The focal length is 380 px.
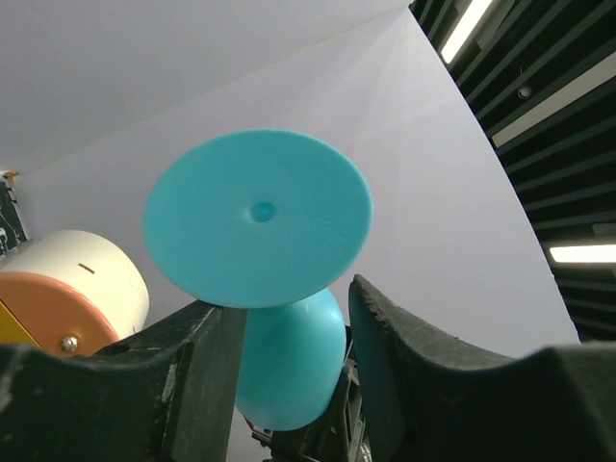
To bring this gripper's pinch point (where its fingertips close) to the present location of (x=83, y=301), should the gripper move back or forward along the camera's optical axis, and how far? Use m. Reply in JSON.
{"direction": "forward", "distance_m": 0.295}

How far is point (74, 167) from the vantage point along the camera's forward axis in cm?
84.7

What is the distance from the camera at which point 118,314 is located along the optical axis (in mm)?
491

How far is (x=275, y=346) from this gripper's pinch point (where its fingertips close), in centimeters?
4.1

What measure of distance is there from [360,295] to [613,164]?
2.62 m

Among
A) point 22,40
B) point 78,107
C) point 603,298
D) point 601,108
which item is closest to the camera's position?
point 22,40

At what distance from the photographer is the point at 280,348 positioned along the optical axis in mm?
172

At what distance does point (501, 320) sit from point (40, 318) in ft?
2.47

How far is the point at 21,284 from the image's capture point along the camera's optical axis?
42.3 centimetres

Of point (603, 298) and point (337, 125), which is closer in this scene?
point (337, 125)

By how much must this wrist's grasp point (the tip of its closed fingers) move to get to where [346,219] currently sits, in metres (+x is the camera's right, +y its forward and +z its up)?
(0.015, -0.037, 0.023)

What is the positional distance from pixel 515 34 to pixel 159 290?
8.515ft

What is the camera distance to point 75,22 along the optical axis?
54.8 centimetres

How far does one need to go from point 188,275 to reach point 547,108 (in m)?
2.85

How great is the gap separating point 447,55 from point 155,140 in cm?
290.5

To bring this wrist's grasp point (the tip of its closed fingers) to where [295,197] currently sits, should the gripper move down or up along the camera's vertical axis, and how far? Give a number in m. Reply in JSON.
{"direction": "up", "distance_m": 0.030}

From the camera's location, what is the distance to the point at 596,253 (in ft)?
7.62

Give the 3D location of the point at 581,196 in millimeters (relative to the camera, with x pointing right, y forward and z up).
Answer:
(1785, 2365, 234)

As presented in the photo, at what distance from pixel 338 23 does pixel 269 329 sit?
79.4 centimetres

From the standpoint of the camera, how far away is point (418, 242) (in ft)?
2.47

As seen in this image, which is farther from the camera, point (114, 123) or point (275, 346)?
point (114, 123)

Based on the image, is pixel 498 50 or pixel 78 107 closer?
pixel 78 107

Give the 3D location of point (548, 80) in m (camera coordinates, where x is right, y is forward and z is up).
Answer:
(1.491, 2.244, 0.924)

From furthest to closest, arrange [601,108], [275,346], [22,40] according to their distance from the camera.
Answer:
1. [601,108]
2. [22,40]
3. [275,346]

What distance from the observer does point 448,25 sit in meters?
2.86

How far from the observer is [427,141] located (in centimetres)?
77.3

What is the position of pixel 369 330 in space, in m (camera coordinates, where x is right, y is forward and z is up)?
(0.019, 0.104, -0.027)
